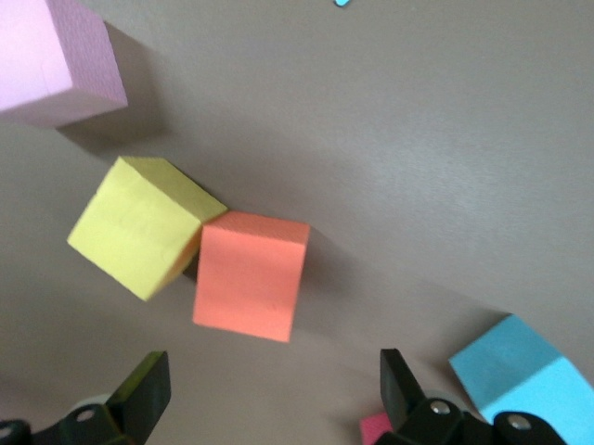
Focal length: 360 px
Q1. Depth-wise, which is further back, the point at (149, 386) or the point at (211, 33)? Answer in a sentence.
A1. Of the point at (149, 386) and the point at (211, 33), the camera is farther from the point at (211, 33).

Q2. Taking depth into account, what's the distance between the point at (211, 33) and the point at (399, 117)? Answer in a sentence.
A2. The distance separating the point at (211, 33) and the point at (399, 117) is roughly 13.9 cm.

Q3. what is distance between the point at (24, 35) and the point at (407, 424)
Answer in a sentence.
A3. Going straight from the point at (24, 35) to the point at (407, 424) covers 25.9 cm.

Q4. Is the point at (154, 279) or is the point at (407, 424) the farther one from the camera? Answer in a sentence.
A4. Ranking the point at (154, 279) and the point at (407, 424) by depth, the farther comes out as the point at (154, 279).

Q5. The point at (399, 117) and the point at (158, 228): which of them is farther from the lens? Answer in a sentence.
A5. When the point at (399, 117) and the point at (158, 228) are compared by camera distance, the farther is the point at (399, 117).

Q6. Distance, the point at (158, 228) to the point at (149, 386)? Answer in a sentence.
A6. The direct distance between the point at (158, 228) and the point at (149, 386) works out to 10.1 cm.

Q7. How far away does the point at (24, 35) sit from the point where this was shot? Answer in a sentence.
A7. By my estimate, the point at (24, 35) is 19.6 cm from the camera.

